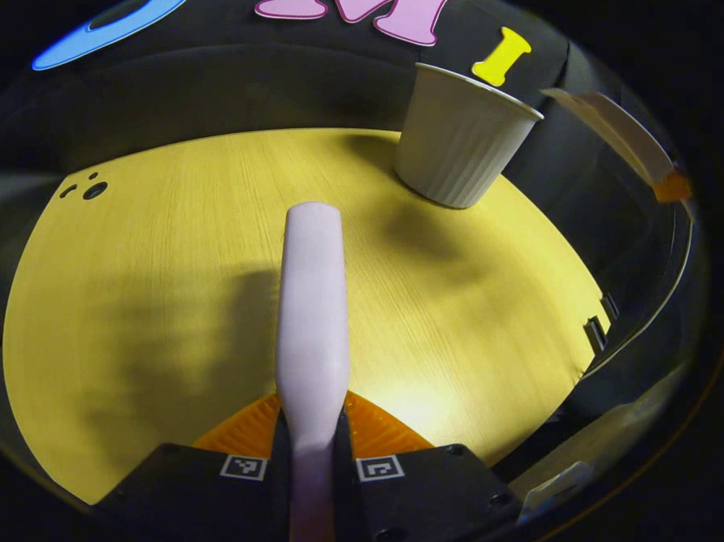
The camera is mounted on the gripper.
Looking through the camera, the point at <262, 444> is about 7.9cm away.
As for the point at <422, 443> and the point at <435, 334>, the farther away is the point at <435, 334>.
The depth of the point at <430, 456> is 7.0cm.
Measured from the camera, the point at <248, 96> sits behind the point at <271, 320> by 7.4cm.
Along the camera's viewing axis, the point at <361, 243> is 30.1cm out.
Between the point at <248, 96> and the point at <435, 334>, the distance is 45.4cm.
